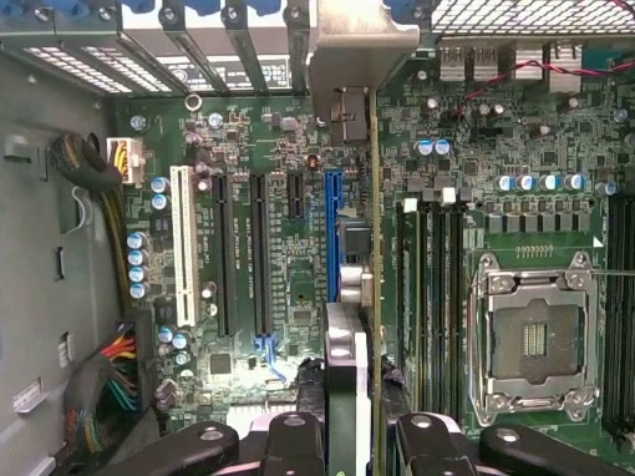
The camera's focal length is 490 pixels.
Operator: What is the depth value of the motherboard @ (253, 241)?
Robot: 10.8 in
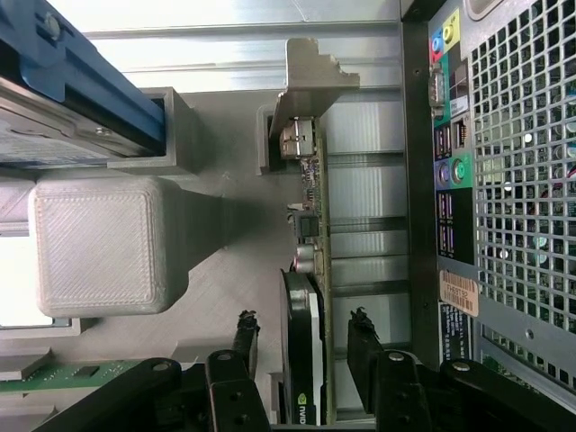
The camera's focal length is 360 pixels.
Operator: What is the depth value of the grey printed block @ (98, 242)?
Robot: 2.7 in
